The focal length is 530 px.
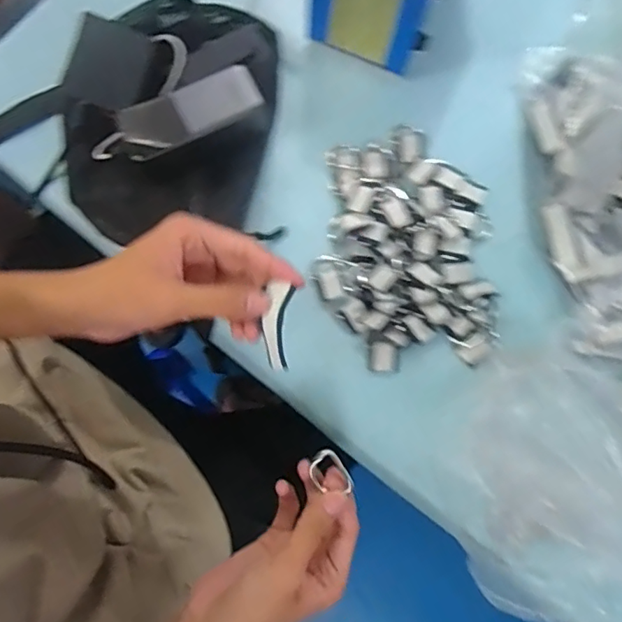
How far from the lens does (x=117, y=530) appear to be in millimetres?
514

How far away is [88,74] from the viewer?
506 mm

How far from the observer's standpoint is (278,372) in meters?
0.497

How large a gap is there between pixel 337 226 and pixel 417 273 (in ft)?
0.290

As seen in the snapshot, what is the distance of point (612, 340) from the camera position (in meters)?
0.493

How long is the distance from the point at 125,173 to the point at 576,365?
1.512ft

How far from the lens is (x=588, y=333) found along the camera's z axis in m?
0.495

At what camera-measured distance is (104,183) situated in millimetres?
510

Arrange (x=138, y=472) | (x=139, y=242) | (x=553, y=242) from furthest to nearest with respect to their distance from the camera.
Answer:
1. (x=138, y=472)
2. (x=553, y=242)
3. (x=139, y=242)

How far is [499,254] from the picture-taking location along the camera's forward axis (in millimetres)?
532

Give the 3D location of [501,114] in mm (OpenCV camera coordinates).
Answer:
(197, -203, 555)

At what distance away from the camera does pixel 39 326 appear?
1.209ft

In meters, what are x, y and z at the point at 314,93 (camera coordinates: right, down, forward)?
(0.004, -0.228, 0.562)

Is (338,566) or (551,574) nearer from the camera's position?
(338,566)

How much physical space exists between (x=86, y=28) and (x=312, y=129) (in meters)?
0.231

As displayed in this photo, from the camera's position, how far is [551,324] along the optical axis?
0.508 meters

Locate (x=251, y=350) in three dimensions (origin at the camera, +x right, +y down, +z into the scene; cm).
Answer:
(-5.6, 3.7, 49.8)

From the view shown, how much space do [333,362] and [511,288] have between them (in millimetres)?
190

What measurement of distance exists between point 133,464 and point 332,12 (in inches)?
19.66

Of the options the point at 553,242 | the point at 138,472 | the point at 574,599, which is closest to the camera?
the point at 574,599

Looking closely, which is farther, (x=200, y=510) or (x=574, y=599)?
(x=200, y=510)

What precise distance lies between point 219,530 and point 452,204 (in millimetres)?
415
